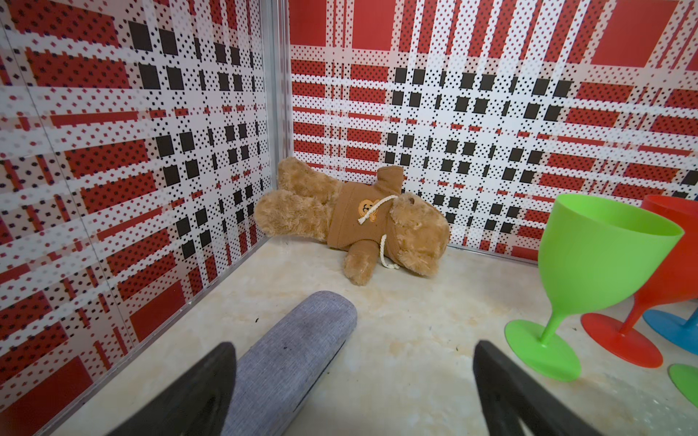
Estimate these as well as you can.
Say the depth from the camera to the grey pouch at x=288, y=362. 0.212 m
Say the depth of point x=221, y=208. 0.403 m
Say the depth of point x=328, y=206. 0.412 m
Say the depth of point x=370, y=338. 0.284 m
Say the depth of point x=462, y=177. 0.478 m
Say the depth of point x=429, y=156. 0.476 m
